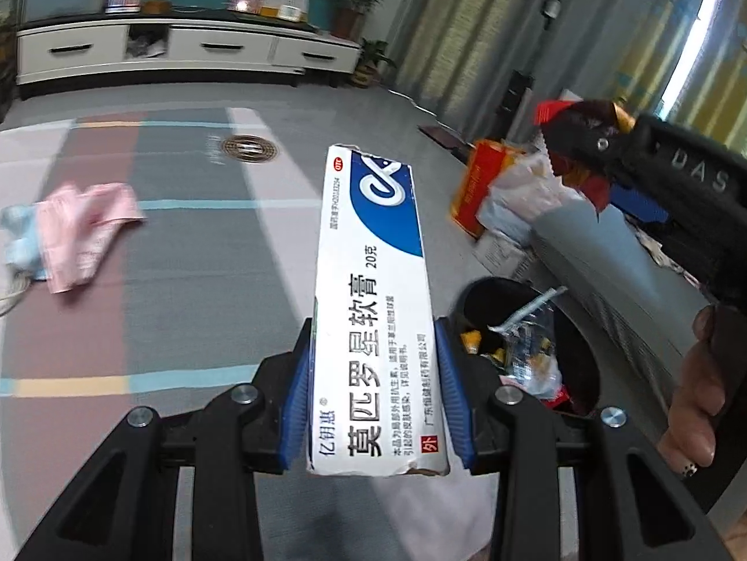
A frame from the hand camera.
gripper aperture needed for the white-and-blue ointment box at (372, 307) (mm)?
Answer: Around 39 millimeters across.
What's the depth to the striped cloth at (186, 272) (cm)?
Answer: It's roughly 28 centimeters from the lens.
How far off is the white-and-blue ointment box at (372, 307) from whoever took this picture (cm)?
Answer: About 11 centimeters from the camera.
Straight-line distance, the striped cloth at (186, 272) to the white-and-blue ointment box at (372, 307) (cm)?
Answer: My estimate is 24 centimeters.
